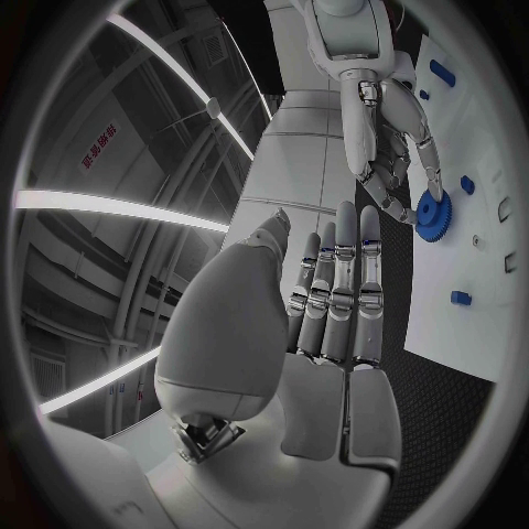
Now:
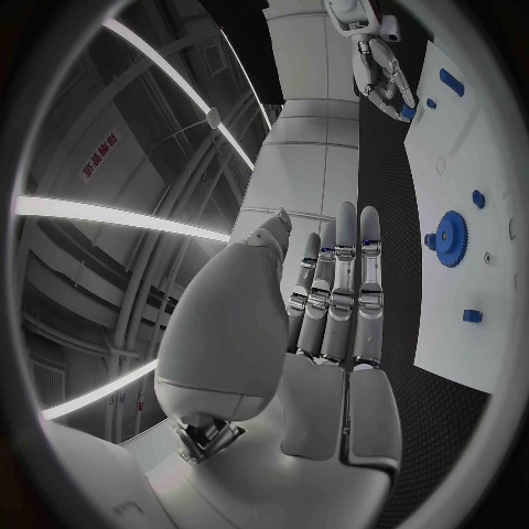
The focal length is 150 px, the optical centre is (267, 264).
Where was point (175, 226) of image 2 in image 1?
[175, 216]
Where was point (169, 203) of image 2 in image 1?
[168, 193]
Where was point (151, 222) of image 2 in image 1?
[151, 212]
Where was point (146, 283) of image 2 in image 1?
[145, 273]
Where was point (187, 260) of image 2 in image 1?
[186, 250]
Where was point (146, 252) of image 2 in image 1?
[145, 243]
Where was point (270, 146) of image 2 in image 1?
[270, 136]
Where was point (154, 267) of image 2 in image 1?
[154, 257]
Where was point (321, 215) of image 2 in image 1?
[320, 207]
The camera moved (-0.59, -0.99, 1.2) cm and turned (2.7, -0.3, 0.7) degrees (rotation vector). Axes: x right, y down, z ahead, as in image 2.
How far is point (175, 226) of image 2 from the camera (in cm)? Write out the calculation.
Match in image 1: (175, 216)
Lens distortion: too large to triangulate
Depth by eye ≈ 127.0 cm
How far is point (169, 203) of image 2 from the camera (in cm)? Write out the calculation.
Match in image 1: (168, 193)
Lens distortion: too large to triangulate
Depth by eye ≈ 168.8 cm
